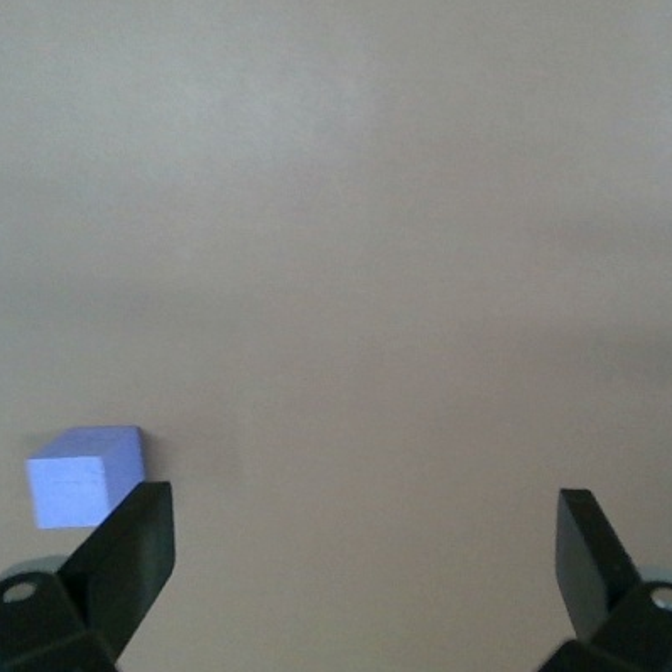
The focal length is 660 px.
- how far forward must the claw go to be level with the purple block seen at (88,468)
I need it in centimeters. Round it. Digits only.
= 32
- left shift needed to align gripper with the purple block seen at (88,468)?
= Yes.
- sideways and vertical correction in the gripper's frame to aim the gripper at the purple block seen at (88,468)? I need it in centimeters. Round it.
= left 23, down 12
